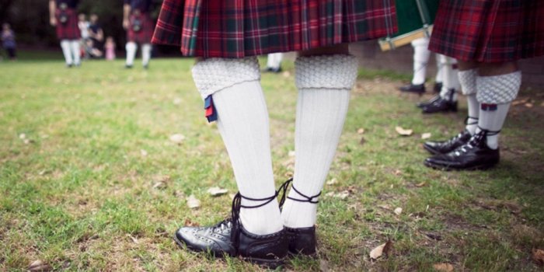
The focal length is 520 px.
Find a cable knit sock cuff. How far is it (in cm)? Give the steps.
Pixel: (224, 74)
Opposite edges: (193, 79), (258, 66)
Span in pixels = √((258 − 193)² + (79 − 66)²) = 66 px
Real span ≈ 14.8 cm
Depth = focal length × real span / span in pixels = 520 × 14.8 / 66 = 116.6 cm
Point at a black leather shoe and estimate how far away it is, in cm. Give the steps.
Pixel: (236, 239)
Opposite edges: (176, 231), (287, 246)
Span in pixels = √((287 − 176)² + (246 − 231)²) = 112 px
Real span ≈ 28.4 cm
Depth = focal length × real span / span in pixels = 520 × 28.4 / 112 = 131.9 cm
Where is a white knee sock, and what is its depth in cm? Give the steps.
Pixel: (244, 134)
Opposite edges: (224, 59), (269, 233)
Span in pixels = √((269 − 224)² + (233 − 59)²) = 180 px
Real span ≈ 40.7 cm
Depth = focal length × real span / span in pixels = 520 × 40.7 / 180 = 117.6 cm
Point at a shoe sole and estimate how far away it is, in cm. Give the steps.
Pixel: (245, 259)
Opposite edges: (174, 240), (283, 264)
Span in pixels = √((283 − 174)² + (264 − 240)²) = 112 px
Real span ≈ 27.5 cm
Depth = focal length × real span / span in pixels = 520 × 27.5 / 112 = 127.7 cm
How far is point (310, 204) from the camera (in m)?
1.277
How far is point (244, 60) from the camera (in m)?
1.156
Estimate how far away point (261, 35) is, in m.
1.137
